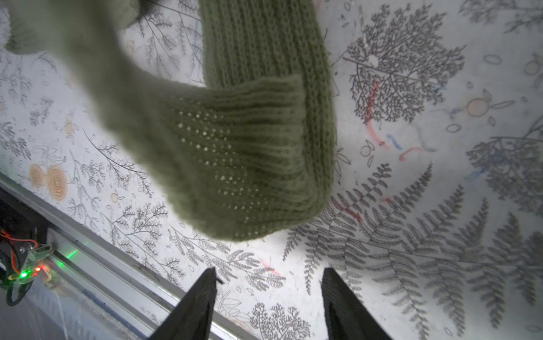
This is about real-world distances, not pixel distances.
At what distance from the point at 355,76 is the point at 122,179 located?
22.2cm

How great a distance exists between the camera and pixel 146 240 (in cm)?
18.8

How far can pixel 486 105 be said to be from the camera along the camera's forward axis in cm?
10.1

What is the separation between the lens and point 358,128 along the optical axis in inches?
4.76

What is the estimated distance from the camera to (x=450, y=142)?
4.21 inches

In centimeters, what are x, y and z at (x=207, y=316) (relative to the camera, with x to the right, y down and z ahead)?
(-2.7, 6.0, 8.4)

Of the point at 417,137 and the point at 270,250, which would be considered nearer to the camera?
the point at 417,137

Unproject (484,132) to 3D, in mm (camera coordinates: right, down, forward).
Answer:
(116, -19, 102)

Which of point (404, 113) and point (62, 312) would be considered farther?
point (62, 312)

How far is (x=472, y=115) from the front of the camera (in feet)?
0.338

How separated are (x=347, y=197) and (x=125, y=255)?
224 millimetres

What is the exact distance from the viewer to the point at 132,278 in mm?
198

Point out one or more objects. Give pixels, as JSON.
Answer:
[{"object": "scarf", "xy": [249, 147]}]

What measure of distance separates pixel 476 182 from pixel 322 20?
12.6 cm

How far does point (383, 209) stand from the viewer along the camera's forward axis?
120 millimetres

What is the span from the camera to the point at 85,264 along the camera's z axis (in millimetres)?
220

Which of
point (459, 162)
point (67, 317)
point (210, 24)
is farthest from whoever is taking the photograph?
point (67, 317)

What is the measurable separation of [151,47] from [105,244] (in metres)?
0.195
